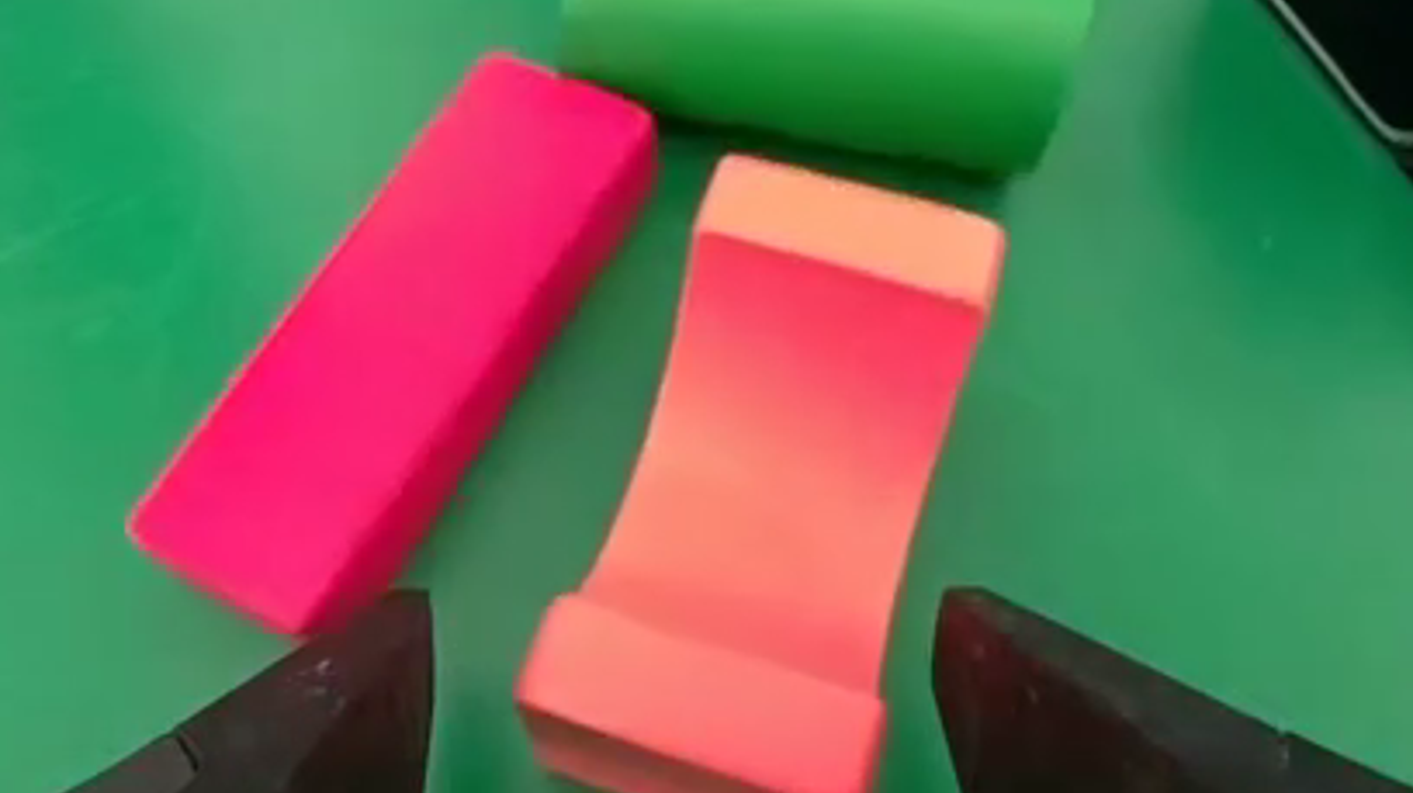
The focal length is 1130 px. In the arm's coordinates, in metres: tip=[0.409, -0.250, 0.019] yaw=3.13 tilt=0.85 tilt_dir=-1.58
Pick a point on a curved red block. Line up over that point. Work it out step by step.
Curved red block: pixel (760, 489)
Spot straight below the gripper: (680, 659)
Gap right in the image ≈ 0.008 m
Gap up in the image ≈ 0.014 m
Image right, in the arm's axes = (cos(yaw), sin(yaw)) = (cos(3.13), sin(3.13)) = (-1.000, 0.012)
Image up, in the arm's axes = (-sin(yaw), cos(yaw)) = (-0.012, -1.000)
Move = gap right × image right + gap up × image up = 0.008 × (-1.000, 0.012) + 0.014 × (-0.012, -1.000) = (-0.008, -0.014) m
Goal = tip + move = (0.409, -0.250) + (-0.008, -0.014) = (0.401, -0.264) m
Distance to move = √((-0.008)² + (-0.014)²) = 0.016 m
Lined up before moving (within 0.02 m)? 0.016 < 0.02, so yes
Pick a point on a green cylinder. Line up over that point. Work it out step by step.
Green cylinder: pixel (829, 5)
Spot straight below the gripper: (680, 659)
Gap right in the image ≈ 0.019 m
Gap up in the image ≈ 0.069 m
Image right, in the arm's axes = (cos(yaw), sin(yaw)) = (cos(3.13), sin(3.13)) = (-1.000, 0.012)
Image up, in the arm's axes = (-sin(yaw), cos(yaw)) = (-0.012, -1.000)
Move = gap right × image right + gap up × image up = 0.019 × (-1.000, 0.012) + 0.069 × (-0.012, -1.000) = (-0.020, -0.069) m
Goal = tip + move = (0.409, -0.250) + (-0.020, -0.069) = (0.389, -0.319) m
Distance to move = √((-0.020)² + (-0.069)²) = 0.072 m
Lined up before moving (within 0.02 m)? 0.072 ≥ 0.02, so no
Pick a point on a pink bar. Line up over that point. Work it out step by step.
Pink bar: pixel (406, 323)
Spot straight below the gripper: (680, 659)
Gap right in the image ≈ -0.028 m
Gap up in the image ≈ 0.038 m
Image right, in the arm's axes = (cos(yaw), sin(yaw)) = (cos(3.13), sin(3.13)) = (-1.000, 0.012)
Image up, in the arm's axes = (-sin(yaw), cos(yaw)) = (-0.012, -1.000)
Move = gap right × image right + gap up × image up = -0.028 × (-1.000, 0.012) + 0.038 × (-0.012, -1.000) = (0.028, -0.038) m
Goal = tip + move = (0.409, -0.250) + (0.028, -0.038) = (0.437, -0.288) m
Distance to move = √(0.028² + (-0.038)²) = 0.047 m
Lined up before moving (within 0.02 m)? 0.047 ≥ 0.02, so no
